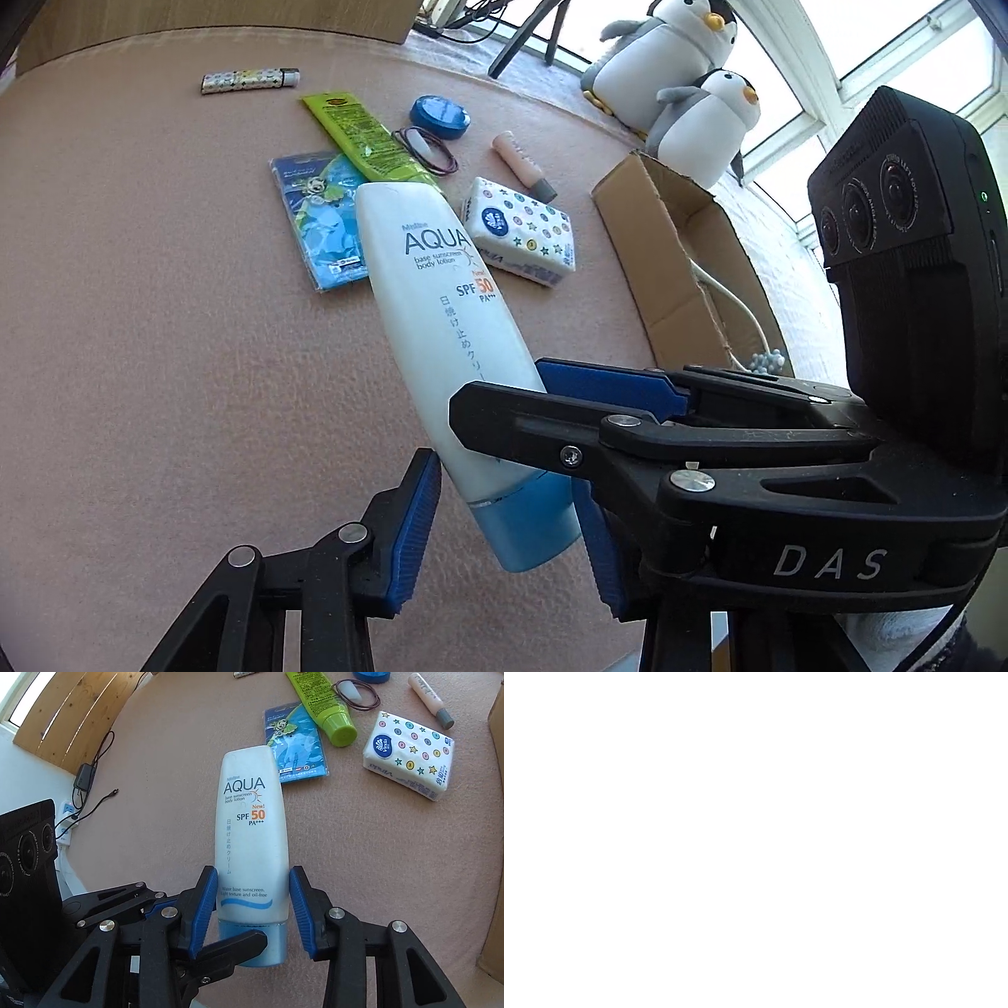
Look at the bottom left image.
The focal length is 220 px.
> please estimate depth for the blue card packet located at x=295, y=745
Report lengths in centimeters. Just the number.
19.8
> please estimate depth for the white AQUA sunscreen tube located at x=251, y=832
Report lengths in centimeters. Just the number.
11.0
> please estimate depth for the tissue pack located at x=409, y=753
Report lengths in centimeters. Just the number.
12.7
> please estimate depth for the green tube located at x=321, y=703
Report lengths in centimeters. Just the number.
19.1
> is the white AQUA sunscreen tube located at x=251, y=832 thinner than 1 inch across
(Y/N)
N
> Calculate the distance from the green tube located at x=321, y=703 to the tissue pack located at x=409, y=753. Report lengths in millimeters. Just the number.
106
